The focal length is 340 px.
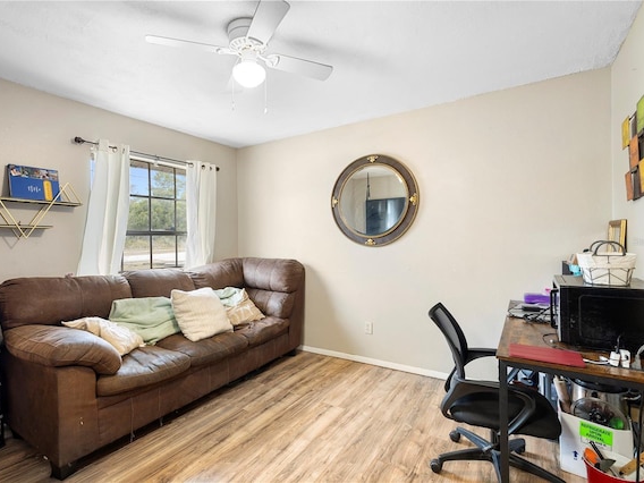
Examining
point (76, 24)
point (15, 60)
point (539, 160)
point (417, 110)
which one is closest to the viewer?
point (76, 24)

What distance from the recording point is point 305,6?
166 centimetres

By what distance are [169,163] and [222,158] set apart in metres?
0.77

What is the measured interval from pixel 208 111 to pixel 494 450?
10.6ft

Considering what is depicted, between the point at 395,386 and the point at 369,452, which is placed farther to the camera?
the point at 395,386

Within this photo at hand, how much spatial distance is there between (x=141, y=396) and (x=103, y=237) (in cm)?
146

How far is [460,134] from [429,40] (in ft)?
3.60

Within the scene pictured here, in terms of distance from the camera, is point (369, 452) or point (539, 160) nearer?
point (369, 452)

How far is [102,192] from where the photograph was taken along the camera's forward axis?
282cm

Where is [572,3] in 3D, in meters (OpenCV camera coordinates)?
(1.25, -1.19, 1.73)

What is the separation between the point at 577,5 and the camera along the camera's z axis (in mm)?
1733

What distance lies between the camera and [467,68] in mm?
2353

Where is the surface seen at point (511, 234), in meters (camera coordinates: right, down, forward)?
(1.50, -0.06, 2.72)

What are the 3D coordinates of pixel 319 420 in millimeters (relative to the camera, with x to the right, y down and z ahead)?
(-24, 1259, 2370)

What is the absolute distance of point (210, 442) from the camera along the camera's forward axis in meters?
2.08

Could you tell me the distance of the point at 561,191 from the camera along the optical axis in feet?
8.33

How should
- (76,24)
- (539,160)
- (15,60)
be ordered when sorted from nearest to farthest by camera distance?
1. (76,24)
2. (15,60)
3. (539,160)

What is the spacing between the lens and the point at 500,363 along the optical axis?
58.2 inches

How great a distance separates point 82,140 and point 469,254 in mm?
3389

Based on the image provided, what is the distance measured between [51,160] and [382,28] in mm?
2613

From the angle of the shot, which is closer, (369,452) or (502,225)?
(369,452)

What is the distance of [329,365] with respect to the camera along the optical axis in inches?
133

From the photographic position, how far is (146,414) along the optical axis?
212cm
